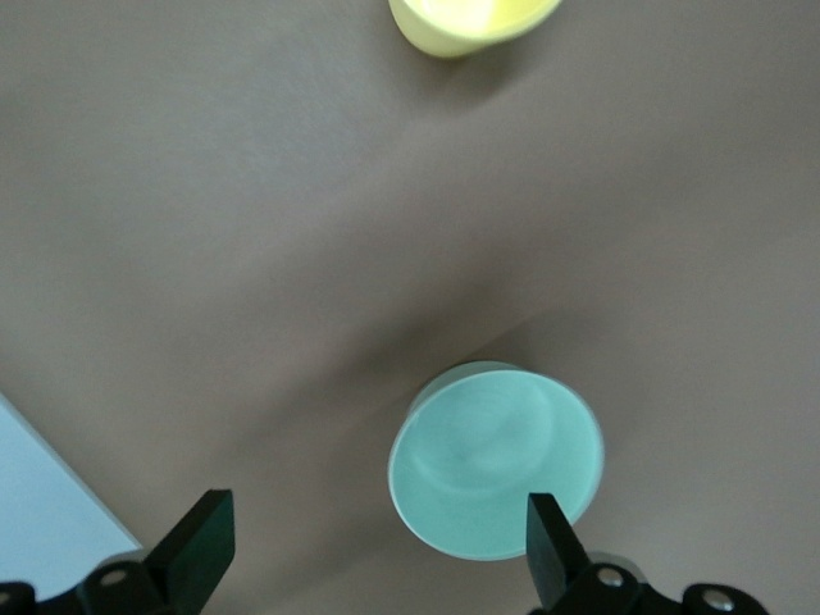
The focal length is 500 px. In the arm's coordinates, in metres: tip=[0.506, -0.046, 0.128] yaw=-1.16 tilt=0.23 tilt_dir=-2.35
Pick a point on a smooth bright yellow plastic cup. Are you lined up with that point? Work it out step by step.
Smooth bright yellow plastic cup: at (449, 28)
Going straight down, the gripper lands at: (375, 350)
Gap right in the picture ≈ 0.032 m
Gap up in the picture ≈ 0.154 m
Picture right, in the arm's axes = (cos(yaw), sin(yaw)) = (cos(-1.16), sin(-1.16)) = (0.399, -0.917)
Picture up, in the arm's axes = (-sin(yaw), cos(yaw)) = (0.917, 0.399)
Move = gap right × picture right + gap up × picture up = 0.032 × (0.399, -0.917) + 0.154 × (0.917, 0.399) = (0.154, 0.032) m
New position = tip + move = (0.506, -0.046) + (0.154, 0.032) = (0.660, -0.014) m
Distance to move = √(0.154² + 0.032²) = 0.157 m
Lined up (within 0.02 m)? 0.157 ≥ 0.02, so no
